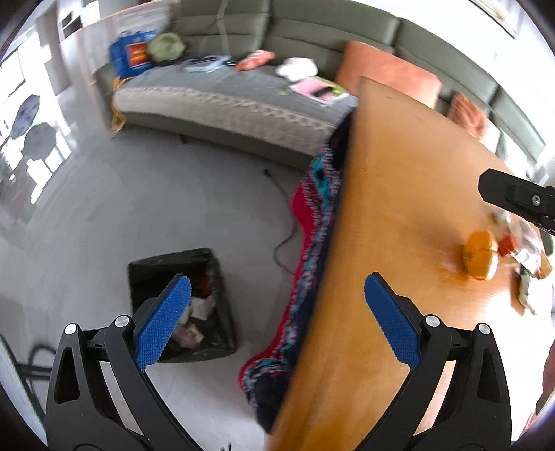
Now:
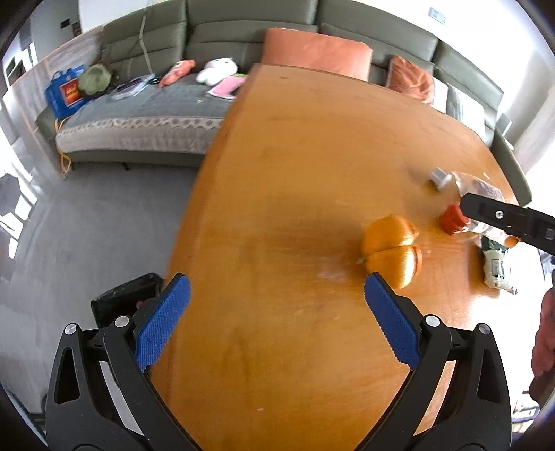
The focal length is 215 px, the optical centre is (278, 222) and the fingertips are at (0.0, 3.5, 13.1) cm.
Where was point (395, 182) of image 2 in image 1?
[473, 208]
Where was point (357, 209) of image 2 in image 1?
[456, 222]
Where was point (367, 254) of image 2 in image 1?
[469, 253]
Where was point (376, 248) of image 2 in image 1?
[477, 249]
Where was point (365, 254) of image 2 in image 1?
[467, 253]
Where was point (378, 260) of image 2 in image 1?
[479, 257]
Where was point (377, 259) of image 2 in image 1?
[478, 256]
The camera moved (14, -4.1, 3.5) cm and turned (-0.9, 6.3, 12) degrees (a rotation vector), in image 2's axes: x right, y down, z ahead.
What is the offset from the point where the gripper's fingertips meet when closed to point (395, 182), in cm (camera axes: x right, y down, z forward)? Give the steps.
In image 1: (473, 208)
Lens distortion: too large to triangulate
Depth ~ 25.7 cm
Right of the camera ~ 15.8 cm
Down from the camera ~ -5.5 cm
Offset = (right, down, depth) - fingertips = (15.8, -5.5, 25.7) - (0.0, 3.5, 13.1) = (15.8, -9.0, 12.6) cm
Between the fingers? no
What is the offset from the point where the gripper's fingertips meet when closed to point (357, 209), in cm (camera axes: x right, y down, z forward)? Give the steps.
In image 1: (456, 222)
Lens distortion: too large to triangulate
Depth ~ 22.7 cm
Right of the camera ~ 8.7 cm
Down from the camera ~ -1.5 cm
Offset = (right, down, depth) - fingertips = (8.7, -1.5, 22.7) - (0.0, 3.5, 13.1) = (8.7, -5.0, 9.6) cm
Between the fingers? no
